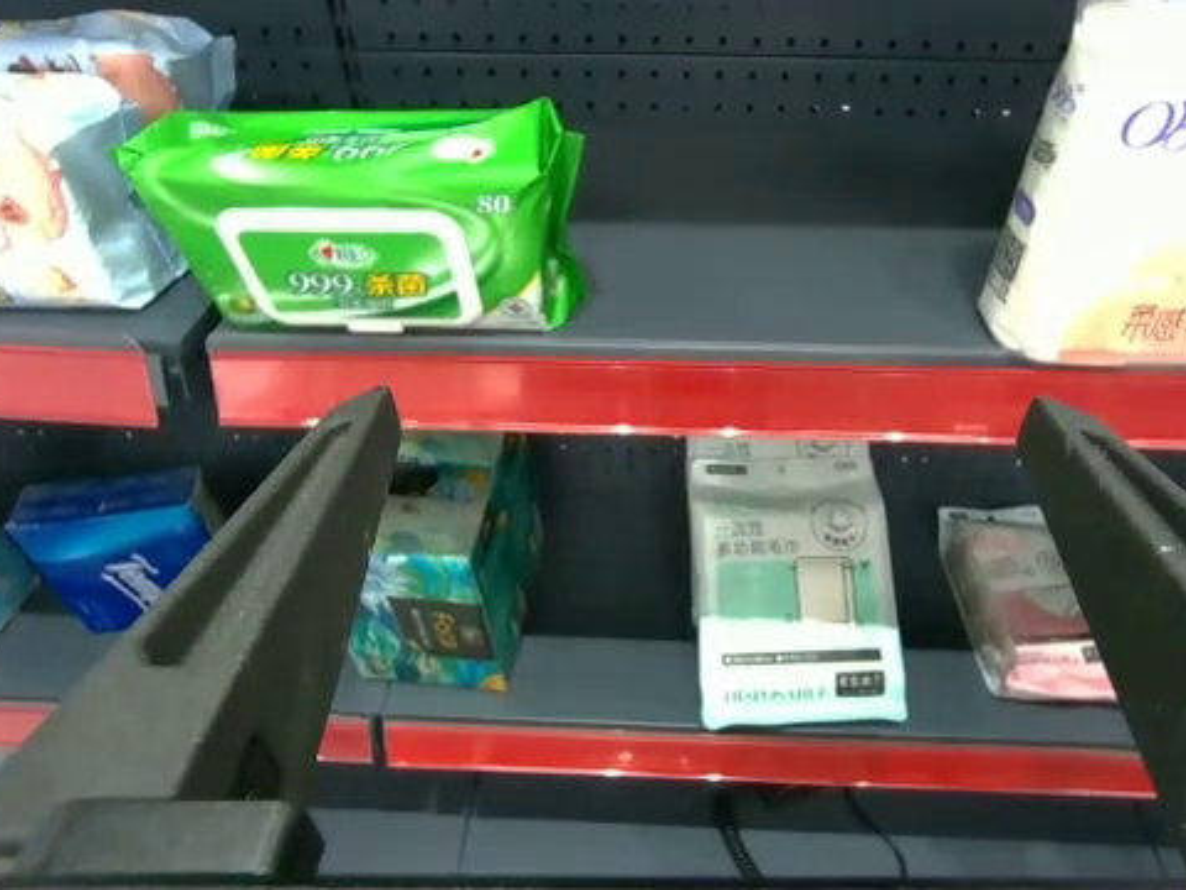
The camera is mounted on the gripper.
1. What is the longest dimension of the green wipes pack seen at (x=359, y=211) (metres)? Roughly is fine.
0.18 metres
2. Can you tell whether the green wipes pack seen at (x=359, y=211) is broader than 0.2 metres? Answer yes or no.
No
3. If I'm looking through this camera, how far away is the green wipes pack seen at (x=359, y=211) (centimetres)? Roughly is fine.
36 centimetres
